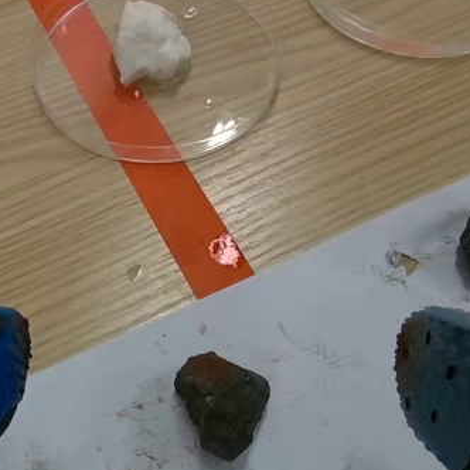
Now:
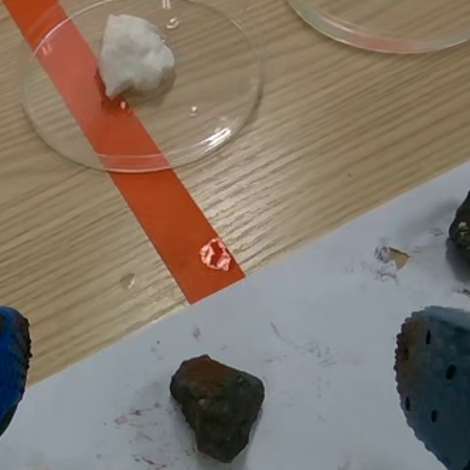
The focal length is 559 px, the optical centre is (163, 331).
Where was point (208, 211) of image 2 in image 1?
[219, 206]
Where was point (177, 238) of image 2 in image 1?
[187, 232]
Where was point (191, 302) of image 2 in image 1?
[199, 297]
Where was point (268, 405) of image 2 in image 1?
[272, 405]
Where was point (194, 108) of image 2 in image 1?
[209, 100]
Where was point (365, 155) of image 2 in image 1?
[379, 157]
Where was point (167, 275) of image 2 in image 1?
[176, 269]
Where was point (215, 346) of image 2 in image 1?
[222, 343]
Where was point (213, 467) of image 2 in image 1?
[214, 465]
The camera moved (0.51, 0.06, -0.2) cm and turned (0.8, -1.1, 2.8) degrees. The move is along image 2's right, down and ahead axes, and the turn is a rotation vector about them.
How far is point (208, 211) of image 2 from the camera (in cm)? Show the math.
In image 1: (219, 206)
Lens distortion: small
With the camera's turn undone = (219, 206) rotated by (-0.8, 1.1, -2.8) degrees = (224, 211)
Disparity in x = 224 - 208 = 16 px
Pixels from centre = 224 - 163 = 61 px
Depth = (focal length * move right - pixels from centre * move ahead) / disparity = (559 * 0.51 - 61 * (-0.2)) / 16 = (285.09 - (-12.2)) / 16 = 297.29 / 16 = 18.6 cm
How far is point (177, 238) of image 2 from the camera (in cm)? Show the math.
In image 1: (187, 232)
Lens distortion: small
With the camera's turn undone = (187, 232) rotated by (-0.8, 1.1, -2.8) degrees = (193, 239)
Disparity in x = 193 - 177 = 16 px
Pixels from centre = 193 - 163 = 30 px
Depth = (focal length * move right - pixels from centre * move ahead) / disparity = (559 * 0.51 - 30 * (-0.2)) / 16 = (285.09 - (-6)) / 16 = 291.09 / 16 = 18.2 cm
